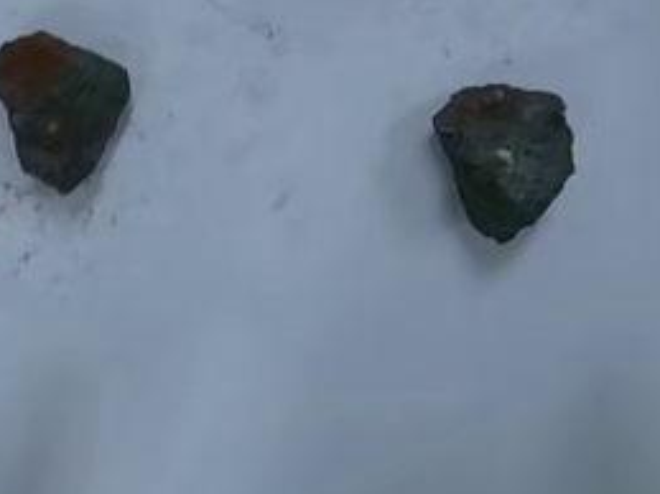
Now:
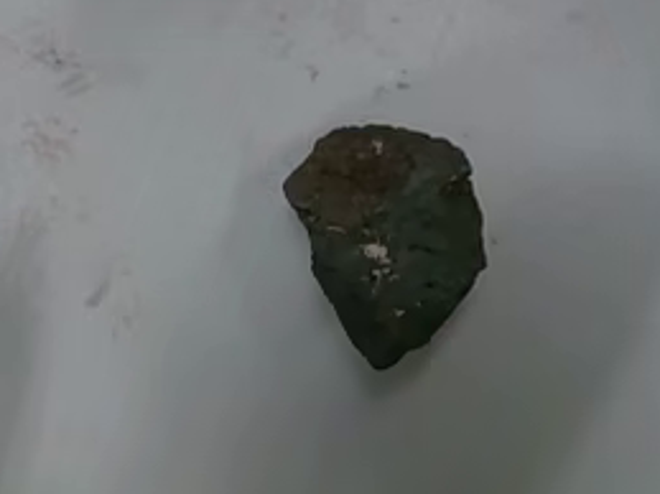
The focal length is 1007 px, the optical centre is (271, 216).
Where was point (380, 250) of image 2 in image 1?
[507, 154]
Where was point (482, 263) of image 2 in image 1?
[572, 170]
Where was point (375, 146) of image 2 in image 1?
[497, 94]
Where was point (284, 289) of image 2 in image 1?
[416, 205]
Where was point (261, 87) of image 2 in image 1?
[411, 59]
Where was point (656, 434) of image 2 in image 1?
out of view
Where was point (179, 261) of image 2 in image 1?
[343, 181]
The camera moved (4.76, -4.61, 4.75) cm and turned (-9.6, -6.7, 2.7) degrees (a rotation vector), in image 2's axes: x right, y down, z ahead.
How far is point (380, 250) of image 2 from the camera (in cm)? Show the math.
Match in image 1: (507, 154)
Lens distortion: small
Corrected for the turn = (507, 154) rotated by (9.6, 6.7, -2.7) degrees = (636, -39)
Disparity in y = -39 - 250 = -289 px
Pixels from centre = -39 - 216 = -255 px
Depth = (focal length * move down - pixels from centre * move ahead) / disparity = (1007 * (-4.61) - (-255) * 4.75) / (-289) = (-4642.27 - (-1211.25)) / (-289) = -3431.02 / (-289) = 11.9 cm
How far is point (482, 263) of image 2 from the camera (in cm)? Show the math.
Match in image 1: (572, 170)
Lens distortion: small
Corrected for the turn = (572, 170) rotated by (9.6, 6.7, -2.7) degrees = (708, -26)
Disparity in y = -26 - 263 = -289 px
Pixels from centre = -26 - 216 = -242 px
Depth = (focal length * move down - pixels from centre * move ahead) / disparity = (1007 * (-4.61) - (-242) * 4.75) / (-289) = (-4642.27 - (-1149.5)) / (-289) = -3492.77 / (-289) = 12.1 cm
